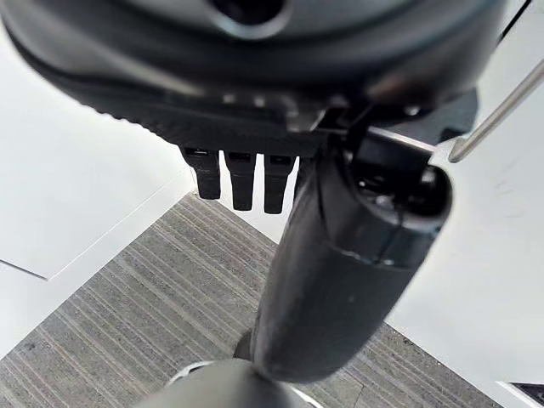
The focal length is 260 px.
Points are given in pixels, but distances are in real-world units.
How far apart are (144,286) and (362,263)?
2.244 feet

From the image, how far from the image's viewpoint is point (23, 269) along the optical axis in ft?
1.478

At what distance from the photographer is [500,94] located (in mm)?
169

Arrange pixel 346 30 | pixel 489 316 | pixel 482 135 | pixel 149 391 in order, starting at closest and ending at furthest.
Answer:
pixel 346 30 < pixel 482 135 < pixel 489 316 < pixel 149 391

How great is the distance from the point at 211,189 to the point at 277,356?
86 millimetres

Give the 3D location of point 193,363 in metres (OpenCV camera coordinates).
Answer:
(-0.197, 0.324, 0.557)

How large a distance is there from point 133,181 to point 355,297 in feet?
1.975

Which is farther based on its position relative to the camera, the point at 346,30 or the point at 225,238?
the point at 225,238

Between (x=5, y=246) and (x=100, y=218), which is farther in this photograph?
(x=100, y=218)

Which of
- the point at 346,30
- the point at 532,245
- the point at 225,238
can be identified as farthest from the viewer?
the point at 225,238

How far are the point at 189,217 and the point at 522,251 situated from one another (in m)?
0.684

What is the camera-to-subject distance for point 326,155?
61mm

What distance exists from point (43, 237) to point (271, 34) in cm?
59.0

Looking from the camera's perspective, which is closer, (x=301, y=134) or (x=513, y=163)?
(x=301, y=134)

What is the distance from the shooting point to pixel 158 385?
0.534 metres

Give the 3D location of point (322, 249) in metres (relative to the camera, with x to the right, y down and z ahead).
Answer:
(0.009, 0.008, 0.060)

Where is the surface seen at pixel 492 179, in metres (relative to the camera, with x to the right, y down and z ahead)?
(0.177, -0.029, 0.218)

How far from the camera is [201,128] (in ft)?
0.221

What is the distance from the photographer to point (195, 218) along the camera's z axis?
0.718 meters

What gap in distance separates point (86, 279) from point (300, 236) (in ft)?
2.405

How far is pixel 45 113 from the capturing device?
344 millimetres

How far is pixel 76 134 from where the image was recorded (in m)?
0.396

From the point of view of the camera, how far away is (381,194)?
61 mm
